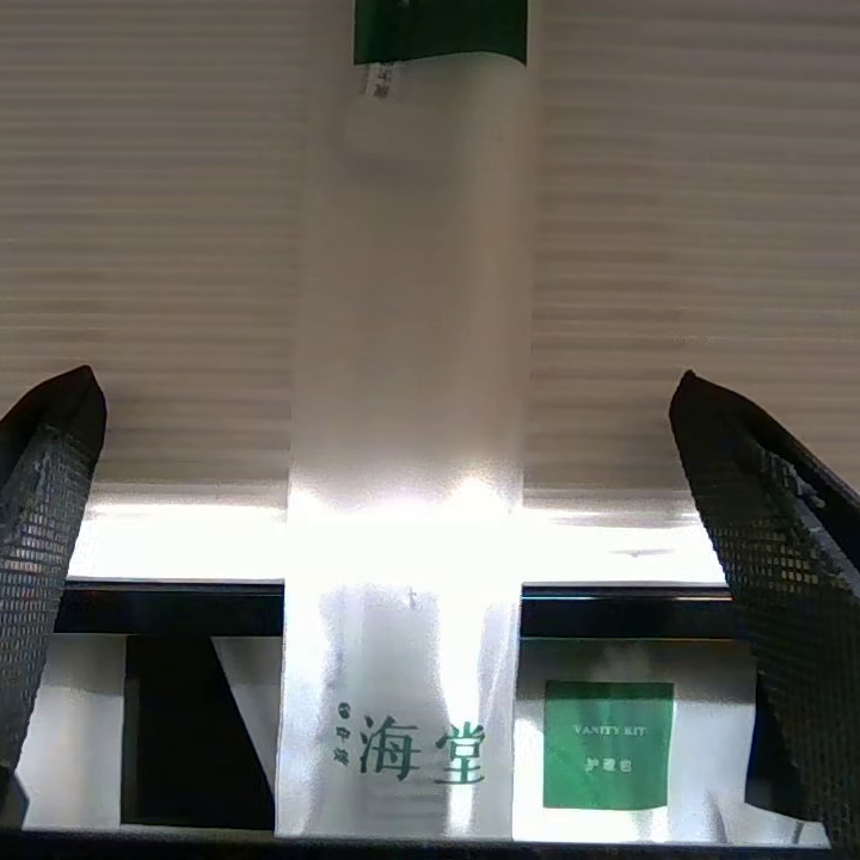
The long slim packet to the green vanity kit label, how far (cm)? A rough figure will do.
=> 10 cm
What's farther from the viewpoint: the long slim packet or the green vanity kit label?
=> the green vanity kit label
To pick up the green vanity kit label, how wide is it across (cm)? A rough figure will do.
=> 3 cm
